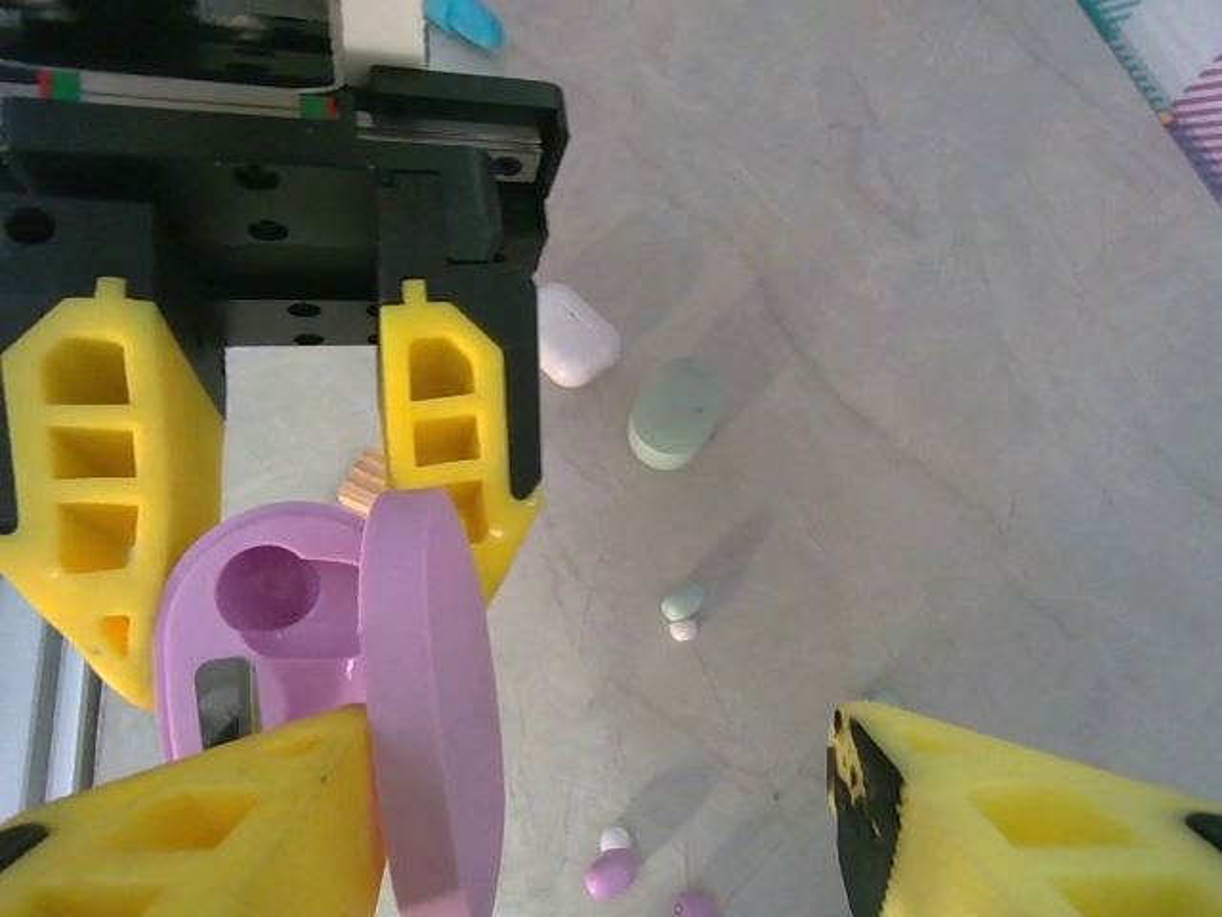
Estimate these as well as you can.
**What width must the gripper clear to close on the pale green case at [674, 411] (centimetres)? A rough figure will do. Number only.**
4

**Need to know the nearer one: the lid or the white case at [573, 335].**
lid

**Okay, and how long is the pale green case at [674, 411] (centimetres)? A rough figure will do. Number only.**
6

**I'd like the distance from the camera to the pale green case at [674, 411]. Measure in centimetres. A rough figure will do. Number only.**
38

